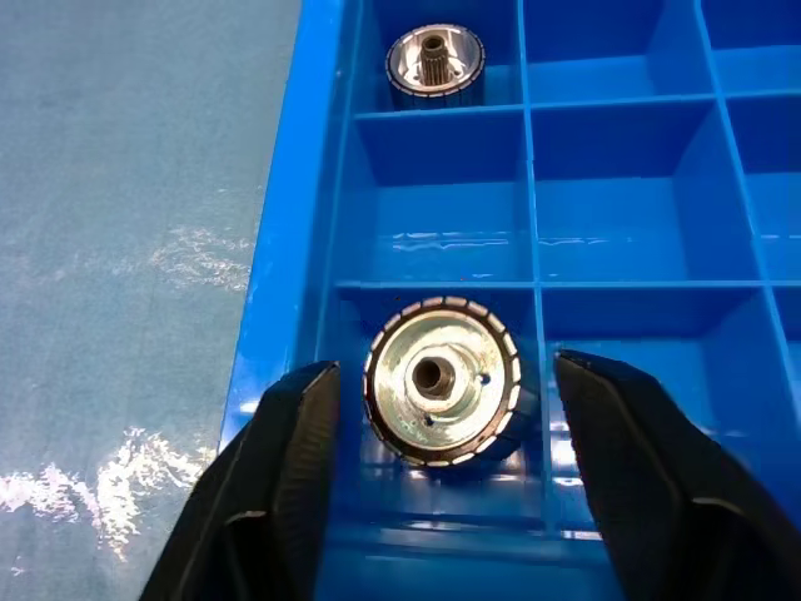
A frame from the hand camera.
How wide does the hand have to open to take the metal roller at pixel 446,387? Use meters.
0.039 m, roughly.
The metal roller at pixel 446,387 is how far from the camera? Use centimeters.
It's roughly 11.4 cm from the lens.
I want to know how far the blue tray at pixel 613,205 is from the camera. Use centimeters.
Around 16.2 cm.
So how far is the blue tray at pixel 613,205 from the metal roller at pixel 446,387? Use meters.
It's about 0.093 m.
